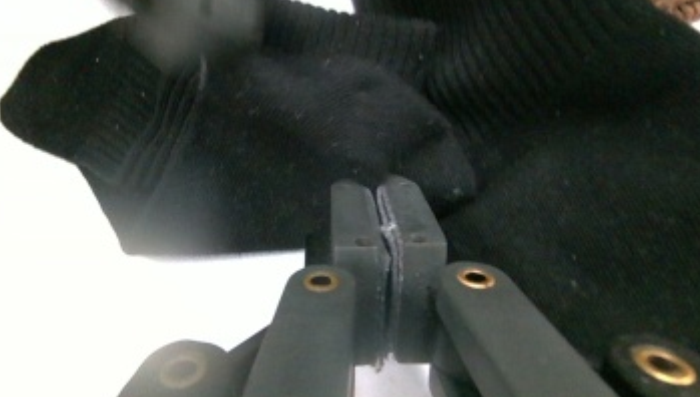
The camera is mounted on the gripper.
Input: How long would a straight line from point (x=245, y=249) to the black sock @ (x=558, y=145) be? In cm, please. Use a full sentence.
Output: Going straight from point (x=245, y=249) to the black sock @ (x=558, y=145) covers 8.0 cm.
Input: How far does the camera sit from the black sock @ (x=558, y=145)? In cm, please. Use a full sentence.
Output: Looking through the camera, the black sock @ (x=558, y=145) is about 10.6 cm away.
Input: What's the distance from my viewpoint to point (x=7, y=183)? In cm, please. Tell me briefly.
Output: In camera coordinates, point (x=7, y=183) has a depth of 14.3 cm.
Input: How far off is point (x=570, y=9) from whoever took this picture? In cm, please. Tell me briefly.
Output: The photo places point (x=570, y=9) at a depth of 10.1 cm.
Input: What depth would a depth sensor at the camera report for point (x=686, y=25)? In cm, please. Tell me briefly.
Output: Point (x=686, y=25) has a depth from the camera of 9.5 cm.
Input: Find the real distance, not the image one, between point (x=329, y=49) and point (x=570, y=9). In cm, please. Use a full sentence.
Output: The segment joining point (x=329, y=49) and point (x=570, y=9) has a length of 6.0 cm.
